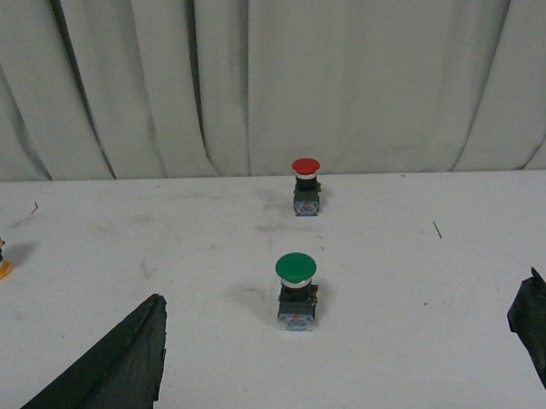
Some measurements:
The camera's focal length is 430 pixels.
Depth-wise, along the approach, the green button at (298, 290) lies in front of the fingers by 22.9 cm.
